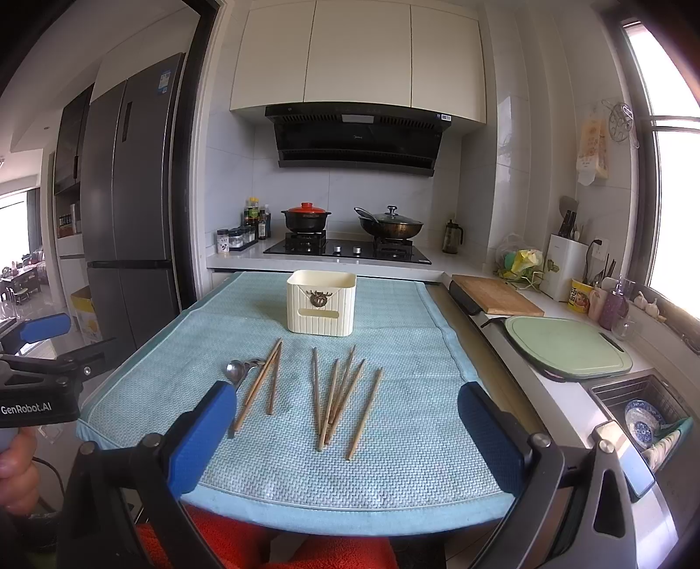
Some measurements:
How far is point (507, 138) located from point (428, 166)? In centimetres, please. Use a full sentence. In the real scene, point (507, 138) and point (428, 166) are separated by 51.0 cm, point to point.
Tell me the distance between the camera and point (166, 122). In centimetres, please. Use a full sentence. The z-distance from the camera to point (166, 122) is 77.7 cm.
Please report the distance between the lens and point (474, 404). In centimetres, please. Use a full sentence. The range from the camera to point (474, 404) is 9.5 cm.
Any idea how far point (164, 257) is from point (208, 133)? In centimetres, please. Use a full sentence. The distance from point (164, 257) to point (208, 133) is 58.8 cm.
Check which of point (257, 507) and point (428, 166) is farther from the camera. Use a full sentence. In this photo, of point (257, 507) and point (428, 166), the more distant one is point (428, 166).
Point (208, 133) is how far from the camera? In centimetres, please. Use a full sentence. The distance from the camera to point (208, 133) comes out to 86.9 cm.
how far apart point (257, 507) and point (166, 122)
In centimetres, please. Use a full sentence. distance from point (257, 507) to point (166, 122) is roughly 135.5 cm
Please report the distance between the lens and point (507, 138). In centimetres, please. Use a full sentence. From the viewpoint of this photo, point (507, 138) is 87.0 cm away.
